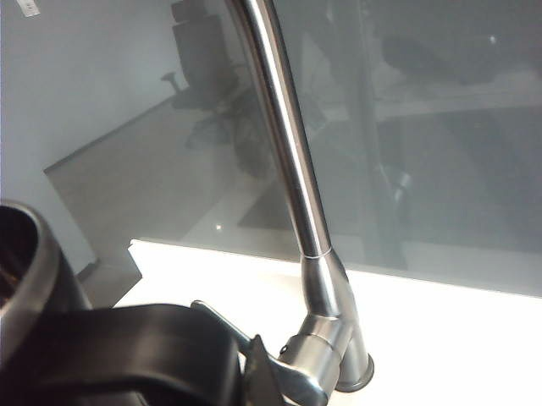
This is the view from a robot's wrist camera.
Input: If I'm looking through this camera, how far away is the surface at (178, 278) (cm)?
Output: Its depth is about 51.2 centimeters.
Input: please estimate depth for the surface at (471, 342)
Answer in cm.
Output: Somewhere near 34.2 centimeters.
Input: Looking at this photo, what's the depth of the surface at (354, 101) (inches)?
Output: Looks like 11.5 inches.
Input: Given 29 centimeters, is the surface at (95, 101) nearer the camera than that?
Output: no
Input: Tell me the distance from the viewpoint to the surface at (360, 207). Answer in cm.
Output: Somewhere near 34.2 centimeters.
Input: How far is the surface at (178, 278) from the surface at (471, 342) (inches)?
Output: roughly 13.7 inches
